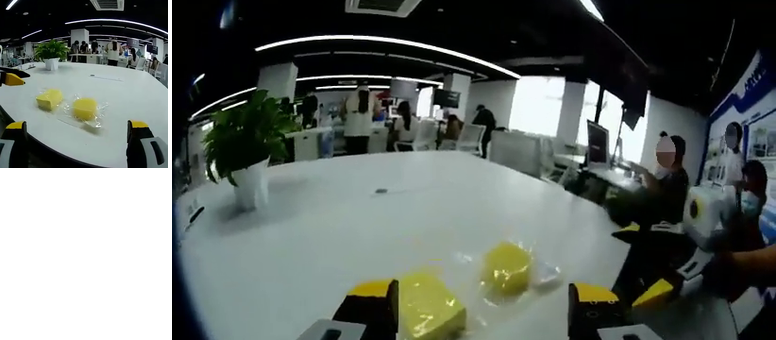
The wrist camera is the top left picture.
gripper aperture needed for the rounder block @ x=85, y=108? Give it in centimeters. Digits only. 7.2
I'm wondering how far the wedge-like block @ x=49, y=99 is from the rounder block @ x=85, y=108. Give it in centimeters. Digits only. 13.5
